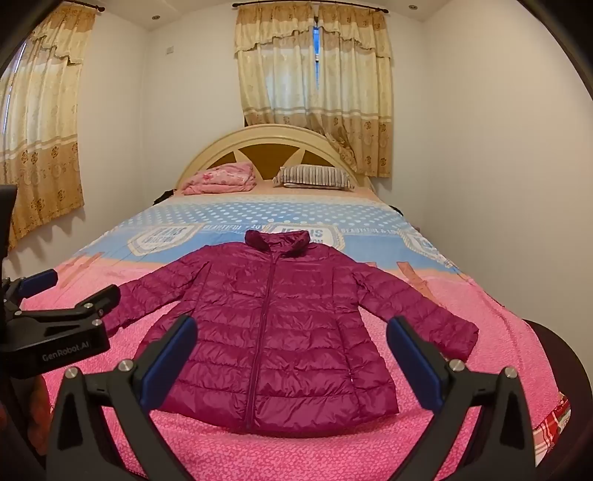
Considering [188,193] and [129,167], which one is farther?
[129,167]

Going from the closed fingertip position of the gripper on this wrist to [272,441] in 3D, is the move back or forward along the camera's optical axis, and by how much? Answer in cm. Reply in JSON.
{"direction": "forward", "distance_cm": 10.8}

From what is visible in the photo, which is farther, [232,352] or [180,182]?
[180,182]

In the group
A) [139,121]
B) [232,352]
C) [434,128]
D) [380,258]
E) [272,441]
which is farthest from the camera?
[139,121]

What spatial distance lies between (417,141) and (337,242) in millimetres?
1759

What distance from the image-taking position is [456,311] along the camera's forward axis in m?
0.450

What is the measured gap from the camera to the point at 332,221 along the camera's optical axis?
1030mm

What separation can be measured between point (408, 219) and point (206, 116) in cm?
227.8

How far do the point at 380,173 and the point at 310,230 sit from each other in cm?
141.5

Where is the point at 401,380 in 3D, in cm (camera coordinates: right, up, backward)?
(19.1, -21.7, -30.8)

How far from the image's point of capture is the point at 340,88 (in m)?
1.615

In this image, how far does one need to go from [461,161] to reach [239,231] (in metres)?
1.697

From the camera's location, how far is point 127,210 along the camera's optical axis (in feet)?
6.294

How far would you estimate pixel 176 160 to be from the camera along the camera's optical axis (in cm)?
201.5

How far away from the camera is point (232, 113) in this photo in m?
1.809

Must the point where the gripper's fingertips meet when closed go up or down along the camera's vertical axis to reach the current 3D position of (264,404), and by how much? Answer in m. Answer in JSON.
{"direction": "down", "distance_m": 0.182}

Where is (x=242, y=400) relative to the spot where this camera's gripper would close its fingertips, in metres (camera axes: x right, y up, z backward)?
(-0.068, -0.177, -0.145)

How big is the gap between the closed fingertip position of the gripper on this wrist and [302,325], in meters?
0.307

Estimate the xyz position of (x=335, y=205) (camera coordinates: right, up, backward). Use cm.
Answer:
(27.0, 27.8, -128.8)

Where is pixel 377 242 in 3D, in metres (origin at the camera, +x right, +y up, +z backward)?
(0.336, 0.041, -0.821)

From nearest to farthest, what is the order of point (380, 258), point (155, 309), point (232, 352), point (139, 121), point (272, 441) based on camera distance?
point (272, 441) < point (232, 352) < point (155, 309) < point (380, 258) < point (139, 121)

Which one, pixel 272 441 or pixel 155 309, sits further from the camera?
pixel 155 309

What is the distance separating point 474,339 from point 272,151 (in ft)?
6.550

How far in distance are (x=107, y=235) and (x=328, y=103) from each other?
197.1cm

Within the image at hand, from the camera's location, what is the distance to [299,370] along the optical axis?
32.6cm

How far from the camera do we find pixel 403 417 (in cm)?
24.9

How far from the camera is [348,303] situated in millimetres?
474
